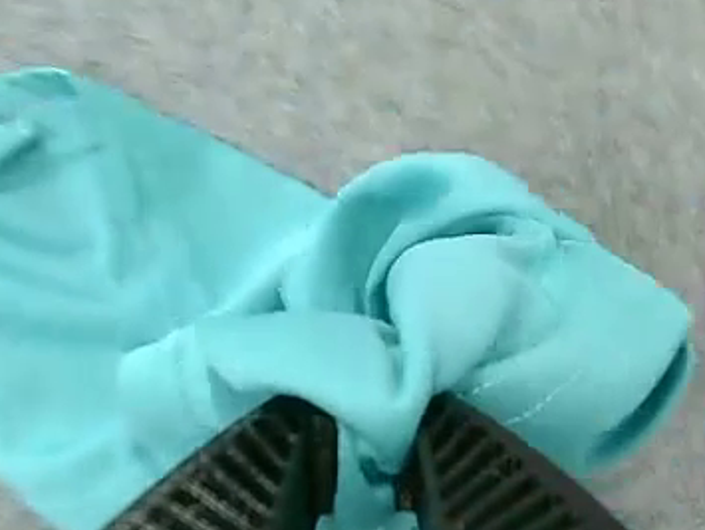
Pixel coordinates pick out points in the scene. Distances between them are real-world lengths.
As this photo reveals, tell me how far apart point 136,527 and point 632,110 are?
1.051ft

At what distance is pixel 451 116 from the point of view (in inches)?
13.91

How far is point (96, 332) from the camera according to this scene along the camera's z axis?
0.947 ft

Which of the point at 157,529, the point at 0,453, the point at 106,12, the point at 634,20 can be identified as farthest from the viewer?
the point at 634,20

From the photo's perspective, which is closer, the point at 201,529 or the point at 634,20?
the point at 201,529

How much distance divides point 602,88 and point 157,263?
0.643 ft

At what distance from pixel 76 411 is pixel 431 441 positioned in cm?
18.4

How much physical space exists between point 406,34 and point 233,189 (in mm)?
104

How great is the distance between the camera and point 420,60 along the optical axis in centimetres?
35.6

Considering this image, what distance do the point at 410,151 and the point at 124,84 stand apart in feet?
0.35

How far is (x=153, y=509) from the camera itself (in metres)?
0.10

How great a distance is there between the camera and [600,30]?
377 millimetres

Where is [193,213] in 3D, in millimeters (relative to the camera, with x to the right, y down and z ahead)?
(-53, -17, 305)

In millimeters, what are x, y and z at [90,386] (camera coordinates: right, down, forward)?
(-79, 36, 279)

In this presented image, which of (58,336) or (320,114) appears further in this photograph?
(320,114)

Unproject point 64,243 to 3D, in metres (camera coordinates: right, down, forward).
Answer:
(-0.093, -0.007, 0.299)

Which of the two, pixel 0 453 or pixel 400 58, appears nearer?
pixel 0 453

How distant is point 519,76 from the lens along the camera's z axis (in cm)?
36.4

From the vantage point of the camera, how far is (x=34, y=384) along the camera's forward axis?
0.924 feet

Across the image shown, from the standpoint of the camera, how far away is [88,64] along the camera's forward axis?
0.33 metres

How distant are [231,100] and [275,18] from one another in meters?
0.04

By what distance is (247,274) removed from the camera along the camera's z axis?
0.965ft

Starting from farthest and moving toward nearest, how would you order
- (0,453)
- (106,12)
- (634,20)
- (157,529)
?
(634,20)
(106,12)
(0,453)
(157,529)
